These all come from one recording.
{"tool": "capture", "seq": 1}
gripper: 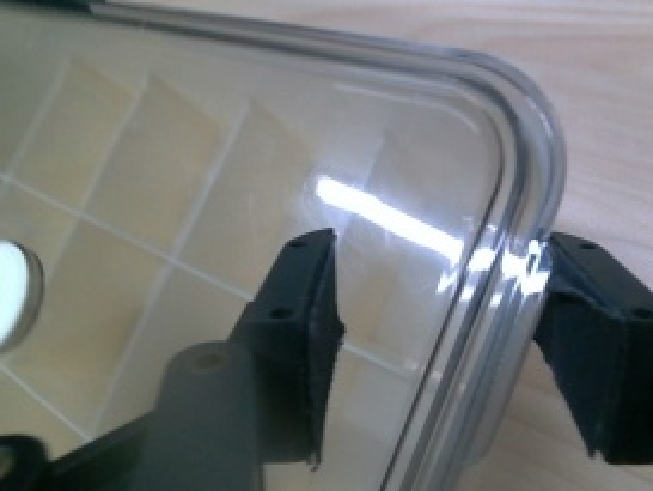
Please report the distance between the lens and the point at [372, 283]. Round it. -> 8 inches
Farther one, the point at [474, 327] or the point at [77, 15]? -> the point at [77, 15]
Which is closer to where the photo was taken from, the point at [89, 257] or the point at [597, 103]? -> the point at [597, 103]
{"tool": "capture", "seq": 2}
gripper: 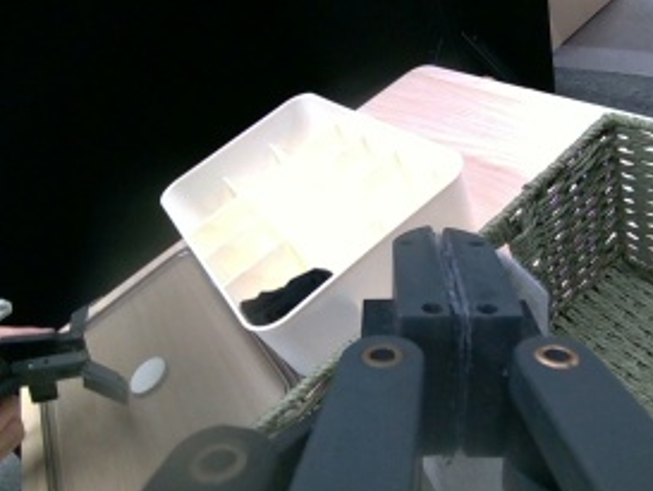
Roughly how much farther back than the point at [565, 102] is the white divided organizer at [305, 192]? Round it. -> 3 inches
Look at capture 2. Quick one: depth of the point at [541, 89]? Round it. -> 56 inches
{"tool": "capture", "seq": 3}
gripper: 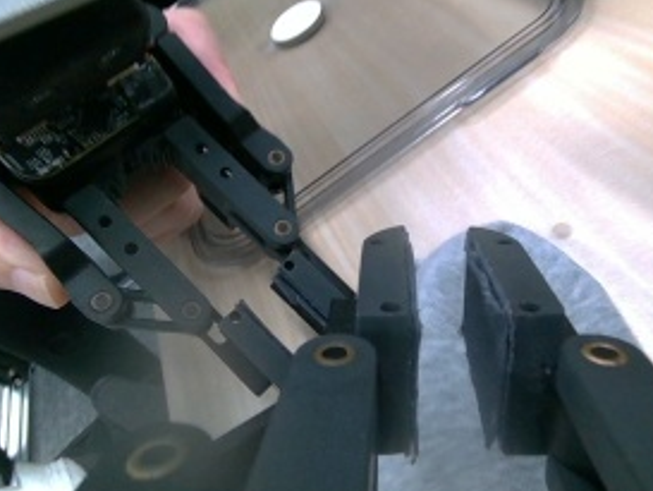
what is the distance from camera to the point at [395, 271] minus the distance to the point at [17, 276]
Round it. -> -2 inches
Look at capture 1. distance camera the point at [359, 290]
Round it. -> 8 inches
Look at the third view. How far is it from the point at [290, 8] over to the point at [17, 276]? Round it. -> 10 inches
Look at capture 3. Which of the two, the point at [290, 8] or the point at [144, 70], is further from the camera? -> the point at [290, 8]
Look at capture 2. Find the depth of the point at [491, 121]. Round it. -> 21 inches
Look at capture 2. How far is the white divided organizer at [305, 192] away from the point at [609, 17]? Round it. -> 69 inches
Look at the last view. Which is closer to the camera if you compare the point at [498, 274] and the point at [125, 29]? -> the point at [498, 274]
